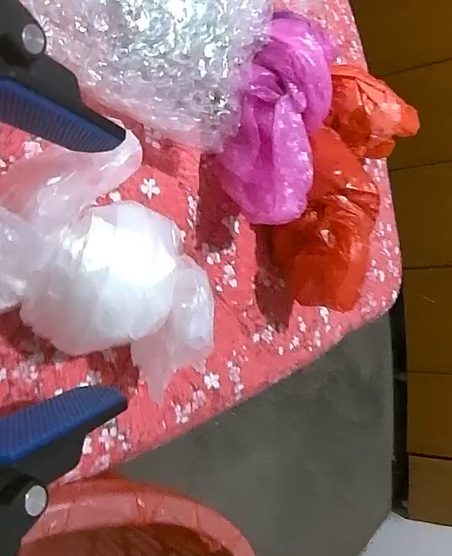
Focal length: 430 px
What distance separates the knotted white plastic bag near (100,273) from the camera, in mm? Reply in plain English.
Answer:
The depth is 111 mm.
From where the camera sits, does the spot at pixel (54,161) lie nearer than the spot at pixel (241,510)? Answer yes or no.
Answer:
yes
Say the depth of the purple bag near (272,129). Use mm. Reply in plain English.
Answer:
It's about 191 mm away.
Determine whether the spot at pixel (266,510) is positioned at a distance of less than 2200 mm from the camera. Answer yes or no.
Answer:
yes
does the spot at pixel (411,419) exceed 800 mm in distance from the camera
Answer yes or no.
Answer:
yes
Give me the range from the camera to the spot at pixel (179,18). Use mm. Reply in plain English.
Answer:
148 mm or so.
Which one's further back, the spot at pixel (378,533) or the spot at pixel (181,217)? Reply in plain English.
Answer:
The spot at pixel (378,533), I'd say.
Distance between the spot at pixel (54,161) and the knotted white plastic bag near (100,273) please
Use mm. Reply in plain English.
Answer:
I'd say 41 mm.
